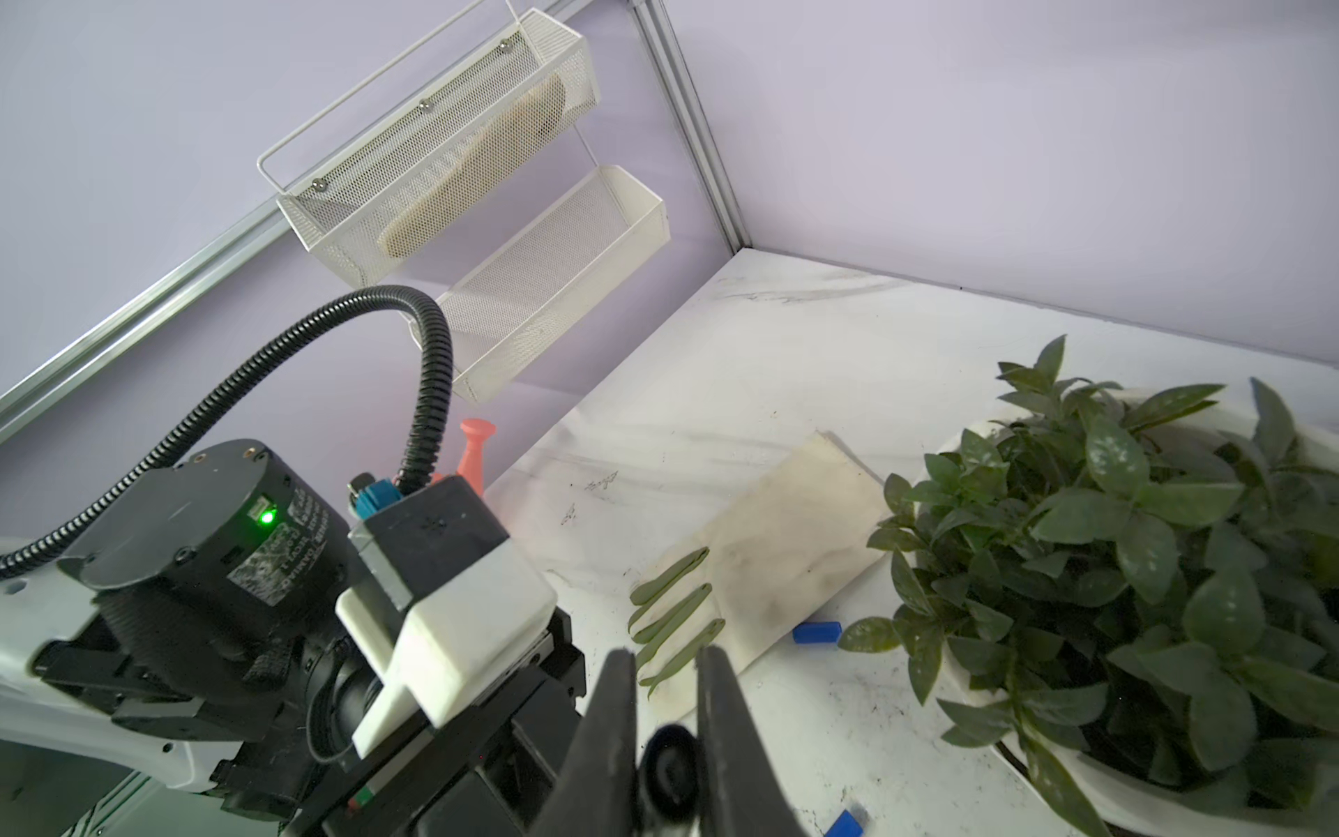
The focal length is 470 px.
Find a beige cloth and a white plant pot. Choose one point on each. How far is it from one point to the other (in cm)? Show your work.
Beige cloth: at (788, 538), depth ≈ 40.0 cm
White plant pot: at (1132, 803), depth ≈ 14.4 cm
Difference in the image plane ≈ 3.8 cm
Depth difference = 40.0 - 14.4 = 25.6 cm
Distance = √(difference in the image plane² + depth difference²) = √(3.8² + 25.6²) = 25.9 cm
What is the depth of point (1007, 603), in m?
0.18
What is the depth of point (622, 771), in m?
0.07
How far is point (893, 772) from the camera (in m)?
0.28
